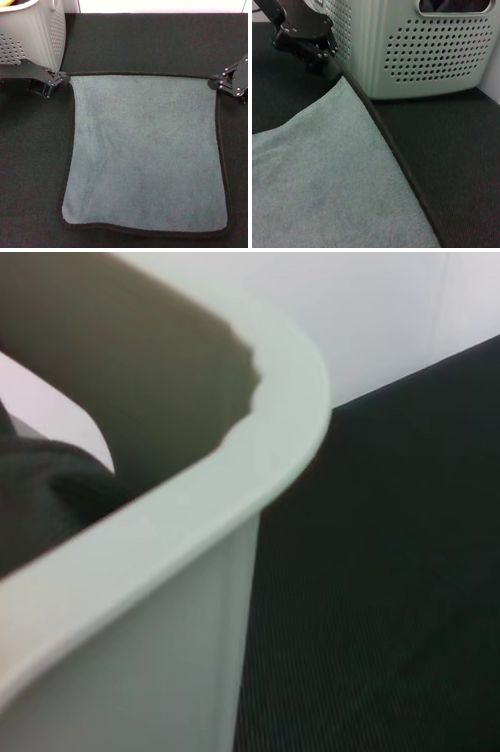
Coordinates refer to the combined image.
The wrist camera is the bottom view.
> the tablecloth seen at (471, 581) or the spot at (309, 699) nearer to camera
The spot at (309, 699).
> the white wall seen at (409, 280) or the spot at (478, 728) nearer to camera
The spot at (478, 728).
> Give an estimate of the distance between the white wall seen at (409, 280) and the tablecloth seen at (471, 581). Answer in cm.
About 23.2 centimetres.
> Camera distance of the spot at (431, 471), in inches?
About 17.5 inches.
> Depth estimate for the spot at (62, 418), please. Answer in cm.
About 40.0 centimetres.
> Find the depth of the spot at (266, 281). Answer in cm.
About 42.2 centimetres.
